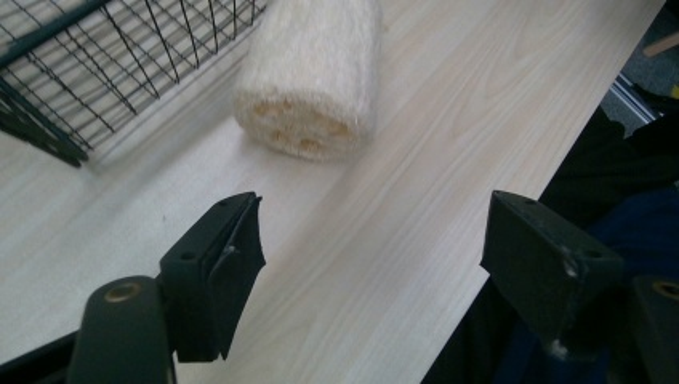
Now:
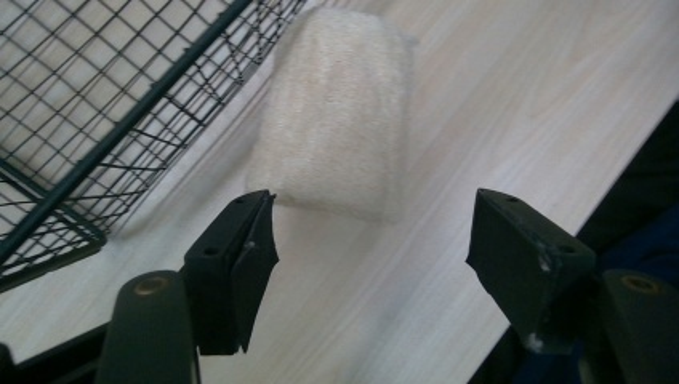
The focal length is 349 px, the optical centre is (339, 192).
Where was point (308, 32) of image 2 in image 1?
out of view
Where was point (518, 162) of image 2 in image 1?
[477, 134]
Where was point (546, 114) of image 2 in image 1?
[499, 96]
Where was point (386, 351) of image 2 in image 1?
[361, 305]
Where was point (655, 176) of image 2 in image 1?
[602, 175]
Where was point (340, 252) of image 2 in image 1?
[316, 199]
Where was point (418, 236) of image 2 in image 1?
[390, 191]
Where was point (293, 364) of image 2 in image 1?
[264, 312]
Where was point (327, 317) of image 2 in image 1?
[301, 264]
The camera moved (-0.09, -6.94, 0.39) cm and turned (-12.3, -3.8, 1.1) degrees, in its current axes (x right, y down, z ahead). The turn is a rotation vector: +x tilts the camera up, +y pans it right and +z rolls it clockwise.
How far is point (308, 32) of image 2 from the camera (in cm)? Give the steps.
Same point in image 1: out of view, so can't triangulate
Estimated depth ~ 12.6 cm
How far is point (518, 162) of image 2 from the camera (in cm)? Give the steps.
Same point in image 1: (477, 134)
Lens distortion: small
Without the rotation = (477, 134) rotated by (12.3, 3.8, -1.1) degrees = (513, 46)
Parallax in y = 46 - 162 = -116 px
Pixels from centre = 46 - 192 = -146 px
Depth = (focal length * move down - pixels from centre * move ahead) / parallax = (349 * (-6.94) - (-146) * 0.39) / (-116) = (-2422.06 - (-56.94)) / (-116) = -2365.12 / (-116) = 20.4 cm
